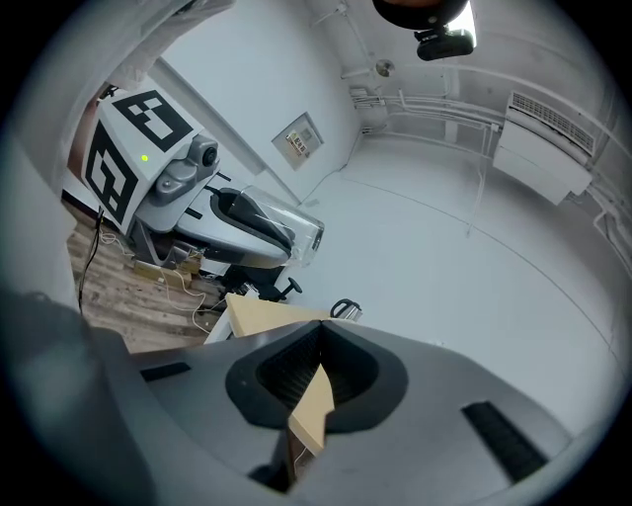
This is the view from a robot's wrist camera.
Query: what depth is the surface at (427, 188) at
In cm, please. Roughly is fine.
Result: about 124 cm
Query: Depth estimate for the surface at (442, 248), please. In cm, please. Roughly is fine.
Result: about 101 cm
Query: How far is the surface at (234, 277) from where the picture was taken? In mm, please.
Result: about 1079 mm
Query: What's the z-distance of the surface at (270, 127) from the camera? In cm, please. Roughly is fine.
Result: about 115 cm
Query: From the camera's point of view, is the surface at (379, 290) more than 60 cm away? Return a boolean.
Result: true
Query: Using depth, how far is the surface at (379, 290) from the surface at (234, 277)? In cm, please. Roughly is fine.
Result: about 117 cm
